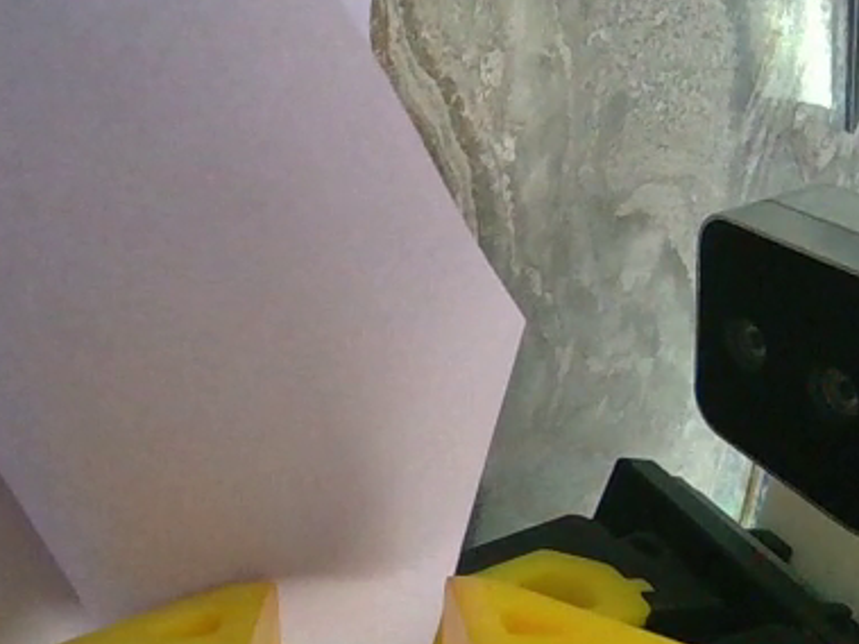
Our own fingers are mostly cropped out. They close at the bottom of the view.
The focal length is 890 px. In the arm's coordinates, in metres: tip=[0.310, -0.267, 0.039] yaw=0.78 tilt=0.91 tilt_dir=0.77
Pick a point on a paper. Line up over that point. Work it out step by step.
Paper: pixel (44, 21)
Going straight down, the gripper lands at: (284, 584)
Offset right in the picture ≈ -0.014 m
Offset up in the picture ≈ 0.061 m
Picture right, in the arm's axes = (cos(yaw), sin(yaw)) = (cos(0.78), sin(0.78)) = (0.711, 0.703)
Picture up, in the arm's axes = (-sin(yaw), cos(yaw)) = (-0.703, 0.711)
Move = offset right × picture right + offset up × picture up = -0.014 × (0.711, 0.703) + 0.061 × (-0.703, 0.711) = (-0.053, 0.034) m
Goal = tip + move = (0.310, -0.267) + (-0.053, 0.034) = (0.257, -0.233) m
Length of the move = √((-0.053)² + 0.034²) = 0.063 m
Lined up before the move (within 0.02 m)? 0.063 ≥ 0.02, so no
